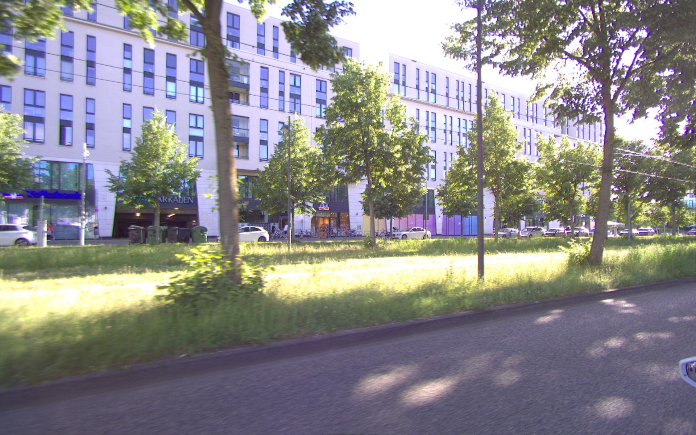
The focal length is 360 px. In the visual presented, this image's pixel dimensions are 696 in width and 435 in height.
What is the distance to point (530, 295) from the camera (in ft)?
21.3

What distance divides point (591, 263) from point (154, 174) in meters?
25.2

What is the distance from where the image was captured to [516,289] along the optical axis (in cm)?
669

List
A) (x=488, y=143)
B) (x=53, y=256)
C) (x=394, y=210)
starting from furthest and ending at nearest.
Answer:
(x=394, y=210), (x=488, y=143), (x=53, y=256)

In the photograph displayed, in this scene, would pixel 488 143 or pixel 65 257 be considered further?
pixel 488 143

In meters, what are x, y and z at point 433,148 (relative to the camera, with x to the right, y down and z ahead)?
(12.96, -10.73, 55.66)

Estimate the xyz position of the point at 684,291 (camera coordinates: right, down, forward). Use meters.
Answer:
(7.43, 1.54, 7.96)

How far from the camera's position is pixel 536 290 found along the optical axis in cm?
673

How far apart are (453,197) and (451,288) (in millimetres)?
33854

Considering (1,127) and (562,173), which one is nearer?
(1,127)

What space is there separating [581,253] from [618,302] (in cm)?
381

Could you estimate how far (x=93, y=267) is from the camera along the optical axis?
409 inches

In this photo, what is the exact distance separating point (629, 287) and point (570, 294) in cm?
242

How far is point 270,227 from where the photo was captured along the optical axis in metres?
40.8

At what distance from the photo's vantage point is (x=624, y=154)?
101ft

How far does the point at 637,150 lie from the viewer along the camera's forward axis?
32235 mm

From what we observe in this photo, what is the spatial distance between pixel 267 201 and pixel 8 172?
15.2m

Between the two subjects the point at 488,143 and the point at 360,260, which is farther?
the point at 488,143

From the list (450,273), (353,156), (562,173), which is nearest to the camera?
(450,273)

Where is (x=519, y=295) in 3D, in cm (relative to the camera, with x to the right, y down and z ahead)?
(301, 130, 638)

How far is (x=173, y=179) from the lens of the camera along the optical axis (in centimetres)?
2431

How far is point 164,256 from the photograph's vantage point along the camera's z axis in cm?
1266

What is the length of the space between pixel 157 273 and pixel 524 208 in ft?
143
